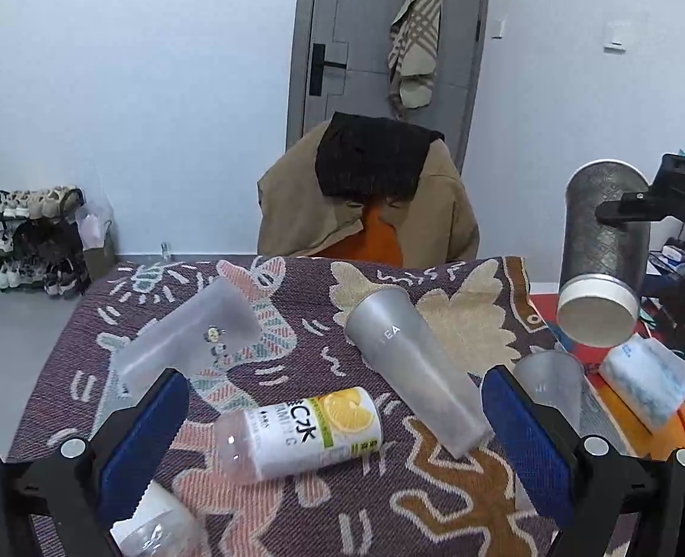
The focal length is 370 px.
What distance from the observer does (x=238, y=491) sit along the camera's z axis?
0.267 meters

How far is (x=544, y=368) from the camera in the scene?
326 mm

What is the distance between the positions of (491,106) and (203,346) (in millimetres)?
1641

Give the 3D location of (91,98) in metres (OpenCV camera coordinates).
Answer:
(-1.139, -0.812, 1.242)

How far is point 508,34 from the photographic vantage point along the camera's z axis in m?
1.233

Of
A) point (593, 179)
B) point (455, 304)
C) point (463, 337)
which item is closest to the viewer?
point (593, 179)

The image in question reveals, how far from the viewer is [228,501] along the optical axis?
25.7 centimetres

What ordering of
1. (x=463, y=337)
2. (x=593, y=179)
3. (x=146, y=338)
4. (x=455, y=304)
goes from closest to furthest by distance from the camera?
(x=593, y=179)
(x=146, y=338)
(x=463, y=337)
(x=455, y=304)

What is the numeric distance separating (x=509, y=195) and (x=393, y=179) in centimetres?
78.7

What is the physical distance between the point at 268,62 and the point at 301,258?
1256 mm

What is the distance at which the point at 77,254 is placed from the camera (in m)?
1.444

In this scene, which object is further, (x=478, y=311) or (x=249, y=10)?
(x=249, y=10)

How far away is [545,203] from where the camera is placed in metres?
1.210

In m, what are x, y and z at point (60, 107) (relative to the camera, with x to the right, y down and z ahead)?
(-1.317, -0.792, 1.212)

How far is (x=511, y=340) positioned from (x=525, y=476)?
440mm

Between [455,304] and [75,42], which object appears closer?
[455,304]

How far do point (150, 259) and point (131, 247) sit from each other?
12.3 cm

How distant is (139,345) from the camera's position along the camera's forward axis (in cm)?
31.9

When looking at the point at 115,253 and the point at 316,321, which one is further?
the point at 115,253

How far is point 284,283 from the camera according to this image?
48.7 cm

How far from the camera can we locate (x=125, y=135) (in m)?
1.388

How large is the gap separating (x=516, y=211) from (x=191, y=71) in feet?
4.931

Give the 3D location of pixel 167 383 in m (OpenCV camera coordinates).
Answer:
(-0.051, 0.031, 0.098)
